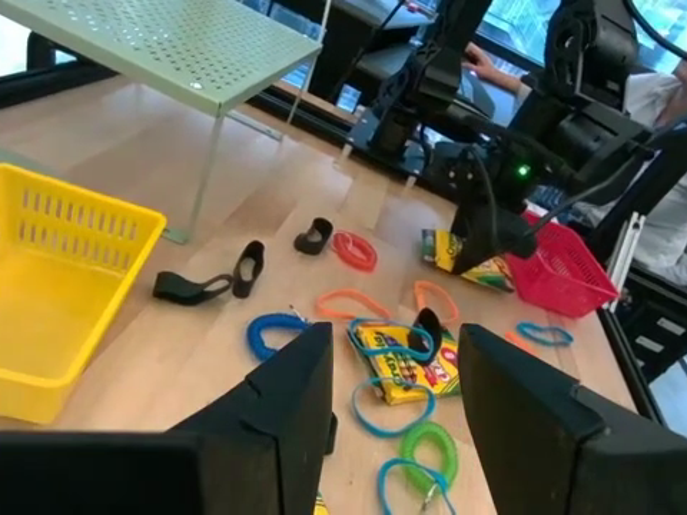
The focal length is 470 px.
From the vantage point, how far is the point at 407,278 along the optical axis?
21.85 inches

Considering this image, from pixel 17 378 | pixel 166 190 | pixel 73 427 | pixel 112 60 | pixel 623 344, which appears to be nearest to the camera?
pixel 17 378

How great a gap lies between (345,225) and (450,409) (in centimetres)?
28.1

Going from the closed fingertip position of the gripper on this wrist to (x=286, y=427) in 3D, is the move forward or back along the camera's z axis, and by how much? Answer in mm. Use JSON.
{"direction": "back", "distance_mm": 47}

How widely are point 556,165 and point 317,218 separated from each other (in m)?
0.268

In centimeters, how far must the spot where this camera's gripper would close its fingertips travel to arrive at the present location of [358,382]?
29.9

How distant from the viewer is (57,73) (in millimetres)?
570

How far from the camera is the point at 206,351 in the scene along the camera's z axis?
1.180 feet

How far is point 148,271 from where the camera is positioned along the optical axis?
40.1 centimetres

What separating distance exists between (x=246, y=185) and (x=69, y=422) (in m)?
0.361

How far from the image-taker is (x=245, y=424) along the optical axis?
0.061 m

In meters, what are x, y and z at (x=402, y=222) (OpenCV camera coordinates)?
(0.085, -0.050, 0.666)

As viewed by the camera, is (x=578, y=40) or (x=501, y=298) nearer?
(x=578, y=40)

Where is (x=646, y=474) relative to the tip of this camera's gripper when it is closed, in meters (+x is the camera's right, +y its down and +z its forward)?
(0.020, 0.002, -0.062)

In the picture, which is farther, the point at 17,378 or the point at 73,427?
the point at 73,427

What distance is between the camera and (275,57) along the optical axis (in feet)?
1.672

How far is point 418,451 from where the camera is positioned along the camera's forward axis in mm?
361

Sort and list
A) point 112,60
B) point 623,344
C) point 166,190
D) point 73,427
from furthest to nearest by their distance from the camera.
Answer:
point 623,344
point 166,190
point 112,60
point 73,427

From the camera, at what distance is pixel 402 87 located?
0.622 meters

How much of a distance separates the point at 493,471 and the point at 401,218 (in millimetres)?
599

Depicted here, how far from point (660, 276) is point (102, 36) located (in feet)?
3.168

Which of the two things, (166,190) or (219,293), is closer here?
(219,293)

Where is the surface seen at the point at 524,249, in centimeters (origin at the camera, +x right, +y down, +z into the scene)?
(16.9, -0.7, 43.1)

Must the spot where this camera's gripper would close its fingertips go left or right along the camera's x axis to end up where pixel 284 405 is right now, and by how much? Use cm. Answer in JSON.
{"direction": "left", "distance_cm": 2.0}

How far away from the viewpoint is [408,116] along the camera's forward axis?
0.652 m

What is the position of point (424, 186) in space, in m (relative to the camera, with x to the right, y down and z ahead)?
(0.137, -0.119, 0.784)

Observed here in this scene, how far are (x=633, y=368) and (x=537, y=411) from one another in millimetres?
602
